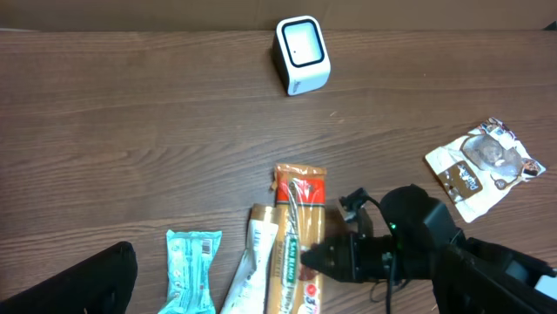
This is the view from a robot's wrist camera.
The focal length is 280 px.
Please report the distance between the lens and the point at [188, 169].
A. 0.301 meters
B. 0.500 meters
B.
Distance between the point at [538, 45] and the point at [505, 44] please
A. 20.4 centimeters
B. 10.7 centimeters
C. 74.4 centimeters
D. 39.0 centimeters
B.
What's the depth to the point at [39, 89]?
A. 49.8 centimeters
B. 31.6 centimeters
A.
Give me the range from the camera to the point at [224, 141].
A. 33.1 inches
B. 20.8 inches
B.
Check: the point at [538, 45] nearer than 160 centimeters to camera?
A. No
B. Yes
B.
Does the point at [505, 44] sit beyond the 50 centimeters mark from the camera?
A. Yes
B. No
A.
